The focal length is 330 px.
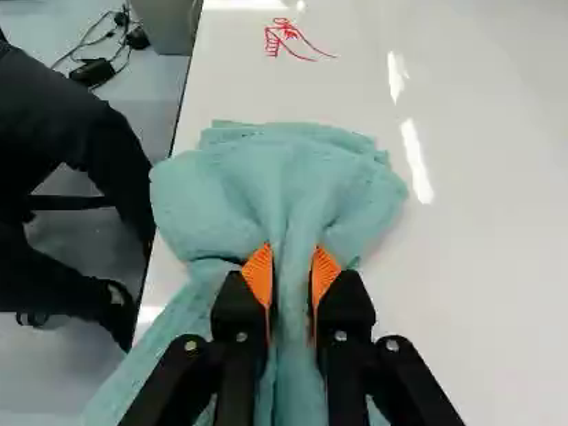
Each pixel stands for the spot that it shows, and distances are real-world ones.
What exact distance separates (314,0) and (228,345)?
0.404 meters

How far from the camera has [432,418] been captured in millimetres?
98

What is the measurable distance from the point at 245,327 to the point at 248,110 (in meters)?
0.211

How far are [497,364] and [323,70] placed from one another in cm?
27.3

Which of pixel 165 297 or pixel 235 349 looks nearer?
pixel 235 349

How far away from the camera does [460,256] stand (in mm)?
216

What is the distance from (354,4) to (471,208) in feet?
0.938

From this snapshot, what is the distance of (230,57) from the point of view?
0.331m

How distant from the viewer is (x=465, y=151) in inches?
10.36

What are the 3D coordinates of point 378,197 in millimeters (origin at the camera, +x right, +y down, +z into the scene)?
(65, -11, 224)

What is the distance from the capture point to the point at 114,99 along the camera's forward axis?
1.445m

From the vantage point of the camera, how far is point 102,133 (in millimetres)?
631

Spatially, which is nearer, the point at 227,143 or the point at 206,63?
the point at 227,143

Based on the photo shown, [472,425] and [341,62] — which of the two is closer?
[472,425]

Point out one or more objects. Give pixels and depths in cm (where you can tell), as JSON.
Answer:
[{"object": "white table", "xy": [468, 345], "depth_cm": 18.8}, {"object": "towel", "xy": [275, 180]}, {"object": "red scribble", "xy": [292, 32], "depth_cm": 35.2}]

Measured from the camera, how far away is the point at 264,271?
0.161 metres

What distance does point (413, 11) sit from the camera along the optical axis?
0.371m

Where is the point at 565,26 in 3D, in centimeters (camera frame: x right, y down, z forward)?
(31.7, -21.0, 35.6)
